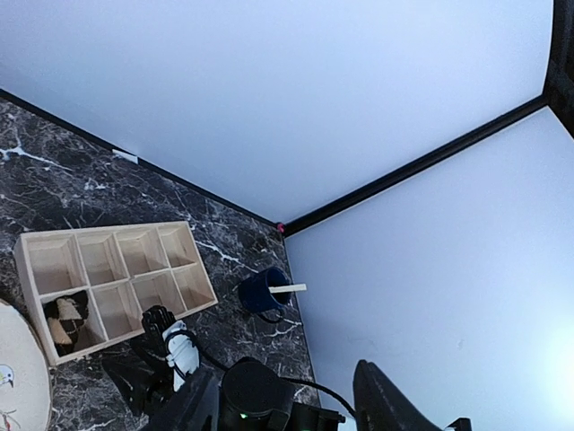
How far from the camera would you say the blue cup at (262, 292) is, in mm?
632mm.
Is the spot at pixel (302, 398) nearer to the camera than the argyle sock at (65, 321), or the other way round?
The argyle sock at (65, 321).
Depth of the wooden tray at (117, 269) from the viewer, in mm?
417mm.
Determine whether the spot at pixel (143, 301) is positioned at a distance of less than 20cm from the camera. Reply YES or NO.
NO.
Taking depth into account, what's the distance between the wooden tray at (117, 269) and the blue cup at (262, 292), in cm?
31.0cm.
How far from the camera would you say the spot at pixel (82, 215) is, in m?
0.418m.
